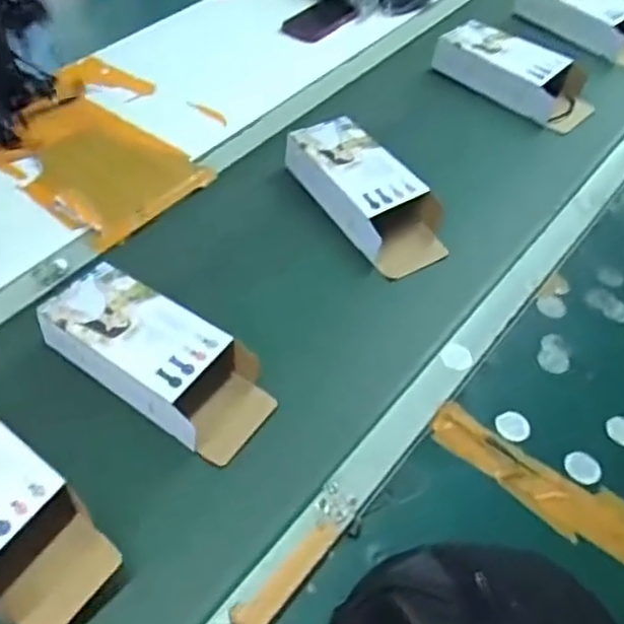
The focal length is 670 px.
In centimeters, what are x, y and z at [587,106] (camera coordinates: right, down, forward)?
(42.2, -31.5, 105.0)

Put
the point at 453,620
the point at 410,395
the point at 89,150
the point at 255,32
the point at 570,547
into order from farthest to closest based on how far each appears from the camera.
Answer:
the point at 255,32 → the point at 89,150 → the point at 410,395 → the point at 570,547 → the point at 453,620

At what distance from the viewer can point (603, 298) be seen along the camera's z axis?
2.716 ft

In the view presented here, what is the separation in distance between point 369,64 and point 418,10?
0.219 metres

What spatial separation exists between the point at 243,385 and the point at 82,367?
169 mm

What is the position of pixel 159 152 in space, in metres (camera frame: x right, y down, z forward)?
(-0.218, -0.228, 0.955)

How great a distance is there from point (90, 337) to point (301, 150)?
39.1 cm

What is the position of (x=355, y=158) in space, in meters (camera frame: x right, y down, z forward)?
(0.056, -0.200, 0.880)

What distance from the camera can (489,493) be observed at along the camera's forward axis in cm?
65.4

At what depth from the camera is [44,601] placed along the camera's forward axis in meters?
0.538

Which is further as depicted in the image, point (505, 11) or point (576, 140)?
point (505, 11)

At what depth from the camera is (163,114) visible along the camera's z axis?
1018 mm

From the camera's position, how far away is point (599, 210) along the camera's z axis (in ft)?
2.985

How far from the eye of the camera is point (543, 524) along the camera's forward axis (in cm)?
63.4

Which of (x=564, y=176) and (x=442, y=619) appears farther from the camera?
(x=564, y=176)

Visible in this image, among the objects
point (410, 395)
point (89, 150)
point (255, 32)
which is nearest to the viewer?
point (410, 395)

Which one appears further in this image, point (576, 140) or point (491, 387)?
point (576, 140)

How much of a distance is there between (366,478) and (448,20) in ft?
3.070

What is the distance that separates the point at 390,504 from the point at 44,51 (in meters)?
1.062

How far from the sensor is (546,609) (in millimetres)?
511

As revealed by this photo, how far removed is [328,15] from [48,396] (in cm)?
87.1

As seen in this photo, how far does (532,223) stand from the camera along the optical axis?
92.5 centimetres

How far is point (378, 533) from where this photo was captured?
623mm
